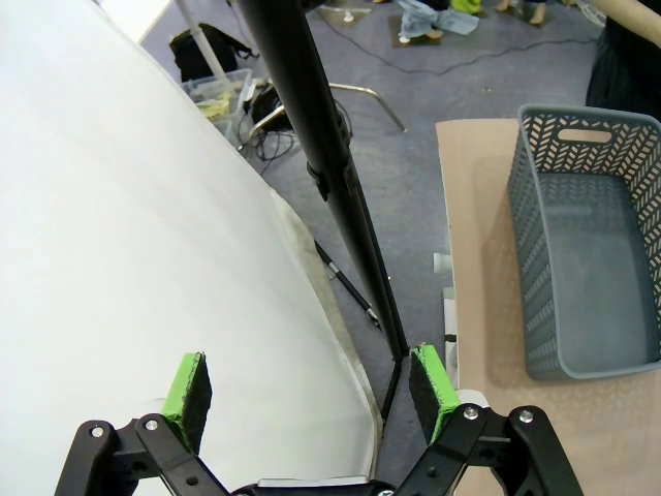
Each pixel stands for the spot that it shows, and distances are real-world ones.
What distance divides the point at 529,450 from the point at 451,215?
421 millimetres

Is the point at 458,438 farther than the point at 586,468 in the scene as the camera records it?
No

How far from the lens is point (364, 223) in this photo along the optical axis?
12.44 inches

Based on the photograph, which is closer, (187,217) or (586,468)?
(586,468)

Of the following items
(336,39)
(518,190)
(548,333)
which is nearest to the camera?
(548,333)

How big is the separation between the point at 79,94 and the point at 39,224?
28.9 cm

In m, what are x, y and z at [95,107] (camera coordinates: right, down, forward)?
(-0.361, -0.232, 0.485)

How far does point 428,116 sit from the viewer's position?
5.335 ft

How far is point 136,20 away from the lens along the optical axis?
1006mm

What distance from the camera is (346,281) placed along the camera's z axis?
1.400 m

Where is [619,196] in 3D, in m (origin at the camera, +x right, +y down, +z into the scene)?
(0.426, -0.083, 0.417)

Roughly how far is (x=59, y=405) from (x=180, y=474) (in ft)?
0.752

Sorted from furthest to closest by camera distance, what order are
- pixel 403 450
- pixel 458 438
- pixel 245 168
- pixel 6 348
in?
pixel 245 168 > pixel 403 450 > pixel 6 348 > pixel 458 438

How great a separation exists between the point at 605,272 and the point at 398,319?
0.398 metres

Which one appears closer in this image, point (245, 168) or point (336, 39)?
point (245, 168)

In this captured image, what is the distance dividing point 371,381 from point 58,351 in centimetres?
113.4

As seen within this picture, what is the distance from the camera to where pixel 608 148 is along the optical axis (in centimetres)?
38.6

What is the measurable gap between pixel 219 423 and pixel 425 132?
1520 mm

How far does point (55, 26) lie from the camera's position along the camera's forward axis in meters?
0.447

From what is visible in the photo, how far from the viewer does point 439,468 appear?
0.076m

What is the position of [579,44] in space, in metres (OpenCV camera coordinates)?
(1.545, -1.265, 1.621)

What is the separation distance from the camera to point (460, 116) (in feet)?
5.212

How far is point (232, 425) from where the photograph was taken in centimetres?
44.1
